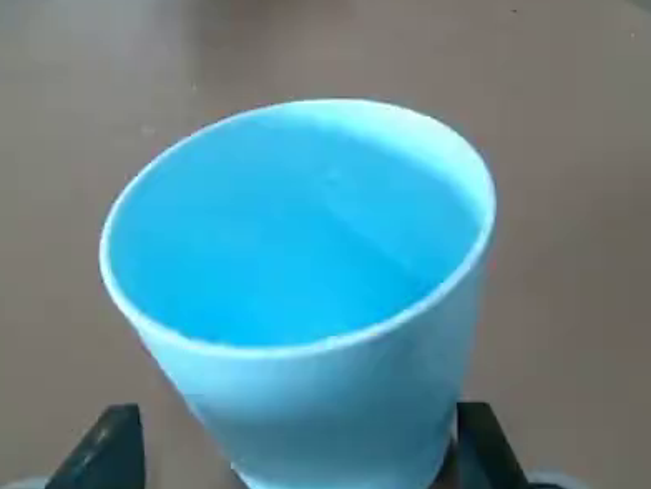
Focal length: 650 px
Measured along the approach axis, the fingertips are short of the blue ceramic cup @ x=291, y=256 by 2 cm.
Along its own axes, the gripper should go toward the blue ceramic cup @ x=291, y=256 by 0 cm left and 4 cm up.
